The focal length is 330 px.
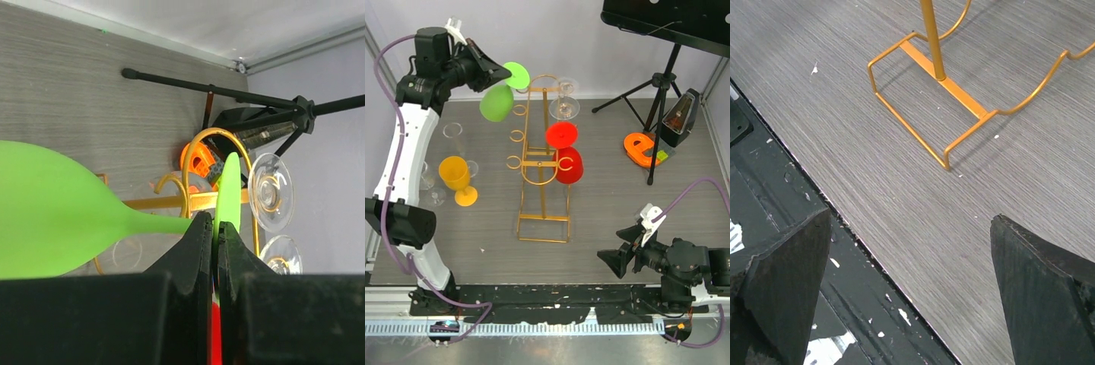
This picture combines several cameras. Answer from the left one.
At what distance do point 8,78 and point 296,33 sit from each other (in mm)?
607

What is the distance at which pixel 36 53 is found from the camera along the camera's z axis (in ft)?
1.655

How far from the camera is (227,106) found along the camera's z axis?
0.812m

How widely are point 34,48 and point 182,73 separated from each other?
1.006ft

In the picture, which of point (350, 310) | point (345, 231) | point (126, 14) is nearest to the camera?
point (350, 310)

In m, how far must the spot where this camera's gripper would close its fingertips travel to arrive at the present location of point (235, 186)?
0.019

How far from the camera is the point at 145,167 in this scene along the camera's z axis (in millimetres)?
624

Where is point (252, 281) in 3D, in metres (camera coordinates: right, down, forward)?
(0.008, 0.011, 0.035)

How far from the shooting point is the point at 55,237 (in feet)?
0.496

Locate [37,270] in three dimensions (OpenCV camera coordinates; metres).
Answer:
(-0.062, 0.038, 0.151)

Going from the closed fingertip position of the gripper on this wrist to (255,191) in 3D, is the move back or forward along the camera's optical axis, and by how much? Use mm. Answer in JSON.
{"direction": "forward", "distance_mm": 119}

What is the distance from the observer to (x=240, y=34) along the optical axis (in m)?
0.721

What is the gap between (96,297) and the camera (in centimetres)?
3.4

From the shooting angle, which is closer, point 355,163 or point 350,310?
point 350,310

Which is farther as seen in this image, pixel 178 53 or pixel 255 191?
pixel 178 53

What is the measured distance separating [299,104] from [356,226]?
40.8 centimetres

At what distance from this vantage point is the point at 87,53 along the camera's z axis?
22.12 inches

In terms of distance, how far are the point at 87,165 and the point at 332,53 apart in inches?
25.32

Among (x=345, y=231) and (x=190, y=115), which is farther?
(x=345, y=231)

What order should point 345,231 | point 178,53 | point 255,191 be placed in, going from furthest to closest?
point 345,231
point 178,53
point 255,191

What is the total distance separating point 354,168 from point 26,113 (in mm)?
690

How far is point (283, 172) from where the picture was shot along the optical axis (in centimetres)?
28.9

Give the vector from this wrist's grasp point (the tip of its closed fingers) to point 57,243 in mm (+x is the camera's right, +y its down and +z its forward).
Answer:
(-70, 8, 3)

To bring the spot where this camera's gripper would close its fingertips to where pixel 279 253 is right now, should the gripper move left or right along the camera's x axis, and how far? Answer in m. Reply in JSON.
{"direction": "right", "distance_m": 0.069}

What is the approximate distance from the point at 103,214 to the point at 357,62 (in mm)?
801

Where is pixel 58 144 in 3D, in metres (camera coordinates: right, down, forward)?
(-0.182, -0.057, 0.515)

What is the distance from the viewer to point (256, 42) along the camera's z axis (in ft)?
2.538
